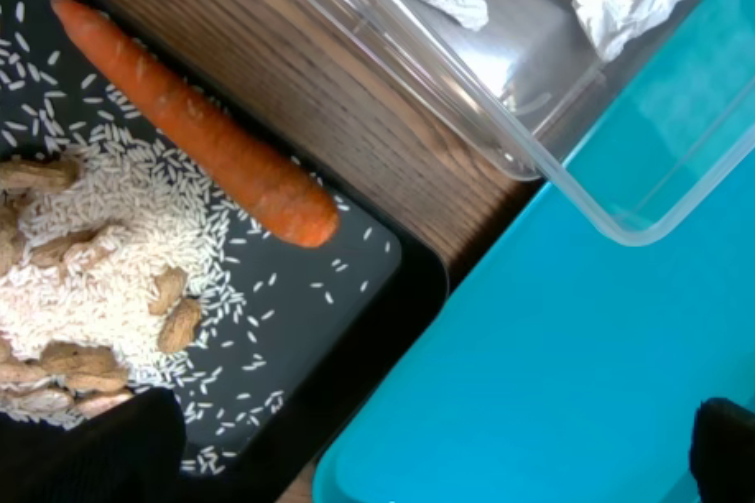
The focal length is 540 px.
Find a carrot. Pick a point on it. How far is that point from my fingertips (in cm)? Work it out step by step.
Where the fingertips would meet: at (434, 417), depth ≈ 9.5 cm
Carrot: at (260, 178), depth ≈ 21.2 cm
Forward = object depth − fingertip depth = 21.2 − 9.5 = 11.7 cm
Right of the fingertips ≈ -7.0 cm
Down from the fingertips ≈ -5.4 cm
Straight-line distance = √(forward² + right² + down²) = √(11.7² + (-7.0)² + (-5.4)²) = 14.7 cm
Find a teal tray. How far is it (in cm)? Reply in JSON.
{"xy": [523, 424], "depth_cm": 34.2}
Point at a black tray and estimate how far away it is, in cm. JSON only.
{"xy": [336, 367], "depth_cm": 27.7}
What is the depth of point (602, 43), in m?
0.246
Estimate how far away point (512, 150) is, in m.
0.267
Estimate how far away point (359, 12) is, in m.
0.226
